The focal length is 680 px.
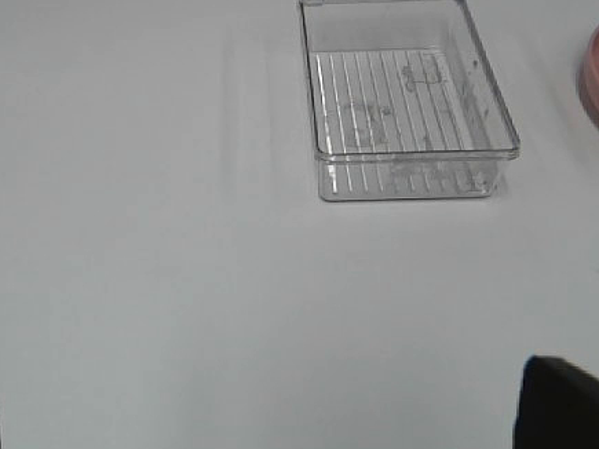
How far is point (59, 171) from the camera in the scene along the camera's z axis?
48.3cm

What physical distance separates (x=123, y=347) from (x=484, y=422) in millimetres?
206

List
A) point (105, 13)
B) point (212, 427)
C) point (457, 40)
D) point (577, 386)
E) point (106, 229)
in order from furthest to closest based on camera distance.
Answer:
point (105, 13) > point (457, 40) > point (106, 229) > point (212, 427) > point (577, 386)

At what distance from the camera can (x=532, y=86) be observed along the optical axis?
22.37 inches

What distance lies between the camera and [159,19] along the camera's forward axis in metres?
0.609

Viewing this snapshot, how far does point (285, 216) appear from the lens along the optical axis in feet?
1.530

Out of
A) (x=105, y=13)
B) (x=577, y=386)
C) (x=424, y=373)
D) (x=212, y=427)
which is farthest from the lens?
(x=105, y=13)

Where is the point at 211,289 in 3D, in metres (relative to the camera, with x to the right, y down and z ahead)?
(-0.055, 0.041, 0.423)

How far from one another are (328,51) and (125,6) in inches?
7.65

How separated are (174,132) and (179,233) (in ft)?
0.331

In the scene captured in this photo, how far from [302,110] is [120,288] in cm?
21.0

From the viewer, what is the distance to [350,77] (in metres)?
0.569

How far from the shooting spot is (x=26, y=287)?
417mm

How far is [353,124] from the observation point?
1.742ft

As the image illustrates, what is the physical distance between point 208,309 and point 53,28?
333mm

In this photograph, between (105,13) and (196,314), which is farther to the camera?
(105,13)

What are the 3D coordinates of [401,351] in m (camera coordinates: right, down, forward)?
(0.059, 0.074, 0.401)

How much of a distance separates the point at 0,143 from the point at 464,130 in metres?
0.351

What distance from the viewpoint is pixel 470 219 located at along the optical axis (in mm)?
472

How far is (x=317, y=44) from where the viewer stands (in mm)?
589

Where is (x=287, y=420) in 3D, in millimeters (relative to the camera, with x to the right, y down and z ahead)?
(-7, 107, 369)

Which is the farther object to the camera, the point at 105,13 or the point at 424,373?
the point at 105,13

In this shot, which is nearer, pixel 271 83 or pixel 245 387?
pixel 245 387
